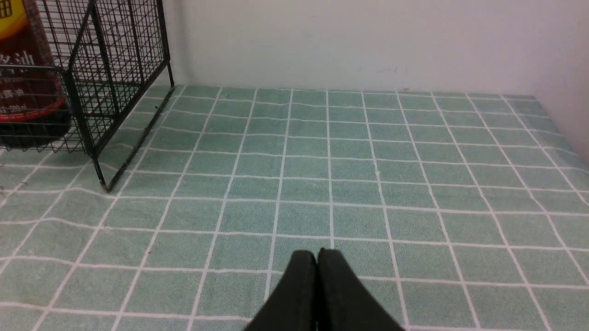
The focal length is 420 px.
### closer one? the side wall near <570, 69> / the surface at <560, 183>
the surface at <560, 183>

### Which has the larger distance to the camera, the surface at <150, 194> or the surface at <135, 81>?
the surface at <135, 81>

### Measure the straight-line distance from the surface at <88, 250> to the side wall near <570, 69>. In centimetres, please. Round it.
roughly 62 cm

